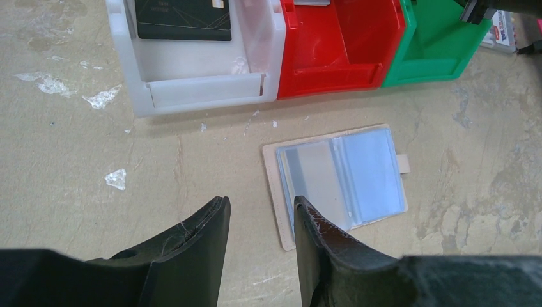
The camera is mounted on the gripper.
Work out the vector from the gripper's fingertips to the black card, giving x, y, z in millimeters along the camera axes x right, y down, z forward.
-88, -152, 106
